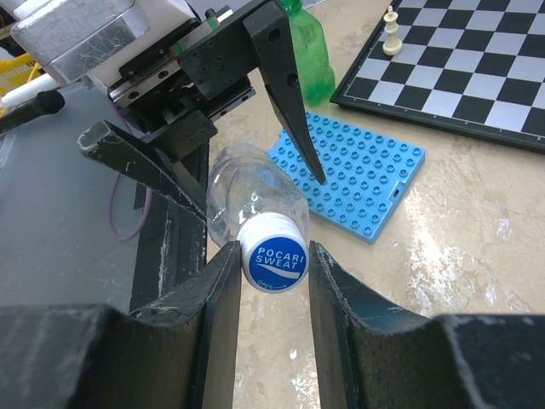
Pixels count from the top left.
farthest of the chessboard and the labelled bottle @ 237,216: the chessboard
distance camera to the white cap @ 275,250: 13.8 centimeters
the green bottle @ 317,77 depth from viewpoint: 44.9 centimeters
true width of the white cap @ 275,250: 2.8 centimeters
